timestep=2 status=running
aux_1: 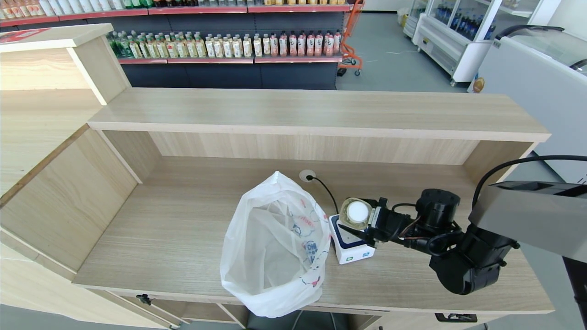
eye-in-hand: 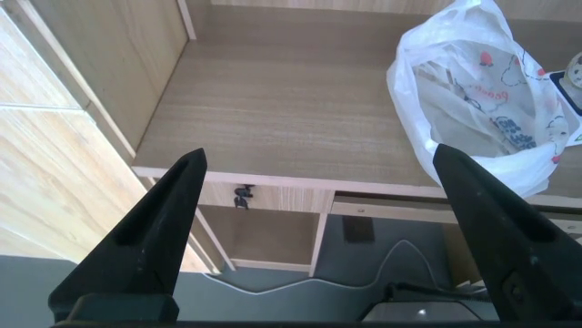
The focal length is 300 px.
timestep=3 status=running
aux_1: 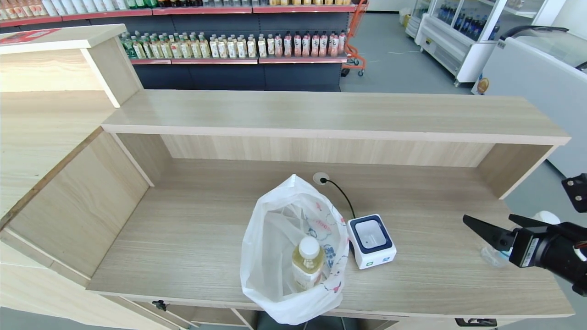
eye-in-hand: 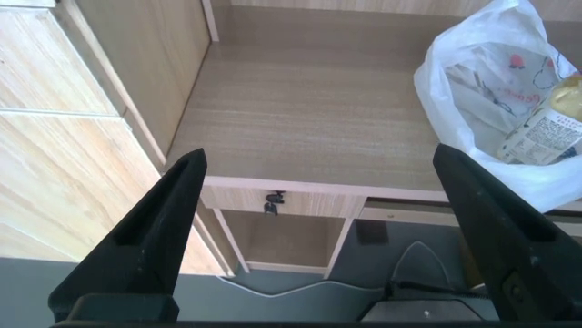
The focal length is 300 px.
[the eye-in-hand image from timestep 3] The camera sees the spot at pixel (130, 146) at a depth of 38.5 centimetres.
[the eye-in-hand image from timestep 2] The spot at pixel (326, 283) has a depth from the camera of 98.0 centimetres.
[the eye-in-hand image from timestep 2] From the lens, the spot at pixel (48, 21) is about 28.6 centimetres away.
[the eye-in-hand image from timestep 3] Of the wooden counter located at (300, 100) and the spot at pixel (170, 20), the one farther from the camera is the wooden counter located at (300, 100).
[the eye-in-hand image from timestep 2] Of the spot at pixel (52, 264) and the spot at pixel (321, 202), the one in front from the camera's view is the spot at pixel (321, 202).
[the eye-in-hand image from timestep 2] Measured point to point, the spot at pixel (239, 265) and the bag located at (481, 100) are 81.9 centimetres apart.
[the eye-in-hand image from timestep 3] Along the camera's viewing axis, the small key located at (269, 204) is 47.6 centimetres out.
